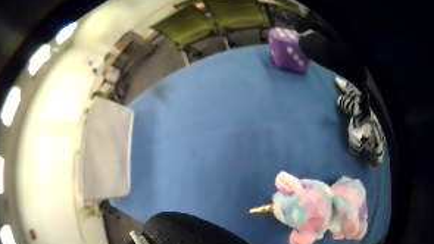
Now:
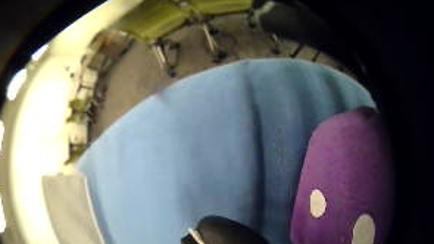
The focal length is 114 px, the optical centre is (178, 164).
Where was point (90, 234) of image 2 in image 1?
[120, 161]
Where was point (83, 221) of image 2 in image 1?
[118, 146]
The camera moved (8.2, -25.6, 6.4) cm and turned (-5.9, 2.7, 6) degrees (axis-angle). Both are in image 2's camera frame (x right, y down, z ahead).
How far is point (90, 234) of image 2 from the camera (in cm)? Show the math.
Match in image 1: (120, 161)
Lens distortion: too large to triangulate
Depth by eye ~ 27.5 cm
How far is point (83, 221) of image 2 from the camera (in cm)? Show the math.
Match in image 1: (118, 146)
Lens distortion: too large to triangulate
Depth by eye ~ 26.9 cm
